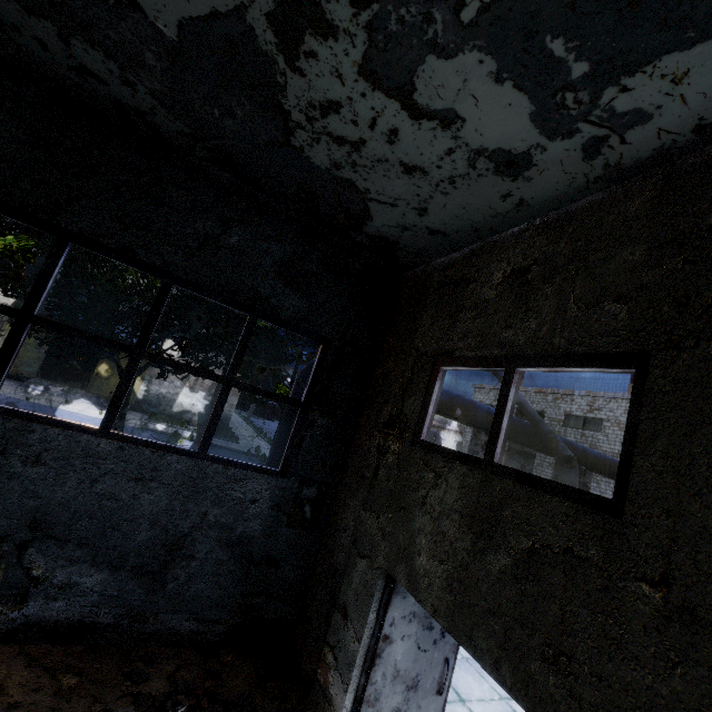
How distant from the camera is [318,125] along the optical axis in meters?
4.07

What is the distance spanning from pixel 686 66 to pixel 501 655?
15.4 ft

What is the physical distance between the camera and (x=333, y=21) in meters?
2.94

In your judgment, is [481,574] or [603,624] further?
[481,574]

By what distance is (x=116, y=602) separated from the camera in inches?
191

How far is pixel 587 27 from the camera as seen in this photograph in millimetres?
2461

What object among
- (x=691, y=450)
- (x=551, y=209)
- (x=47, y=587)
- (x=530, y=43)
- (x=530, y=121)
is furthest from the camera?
(x=47, y=587)

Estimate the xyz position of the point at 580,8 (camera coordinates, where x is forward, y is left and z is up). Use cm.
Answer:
(238, -150, 232)

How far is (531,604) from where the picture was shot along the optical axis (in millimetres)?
2908

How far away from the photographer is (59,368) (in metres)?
31.0

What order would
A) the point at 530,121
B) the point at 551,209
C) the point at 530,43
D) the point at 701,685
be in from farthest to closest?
the point at 551,209 → the point at 530,121 → the point at 530,43 → the point at 701,685

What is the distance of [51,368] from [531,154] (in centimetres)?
3707

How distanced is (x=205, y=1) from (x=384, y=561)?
6.19 metres

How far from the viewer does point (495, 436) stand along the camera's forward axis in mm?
3850

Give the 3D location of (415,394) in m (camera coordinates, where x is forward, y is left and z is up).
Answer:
(5.32, -0.89, -0.57)

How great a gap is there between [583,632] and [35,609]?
20.1 feet

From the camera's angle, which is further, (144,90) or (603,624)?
(144,90)

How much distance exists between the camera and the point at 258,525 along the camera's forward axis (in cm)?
569

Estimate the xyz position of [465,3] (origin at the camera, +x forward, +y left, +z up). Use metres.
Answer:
(2.55, -0.78, 2.52)

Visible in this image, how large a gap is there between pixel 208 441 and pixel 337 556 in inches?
106

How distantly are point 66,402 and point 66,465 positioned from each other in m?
19.3

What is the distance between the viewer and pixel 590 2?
2336 millimetres

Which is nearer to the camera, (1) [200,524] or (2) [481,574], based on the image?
(2) [481,574]
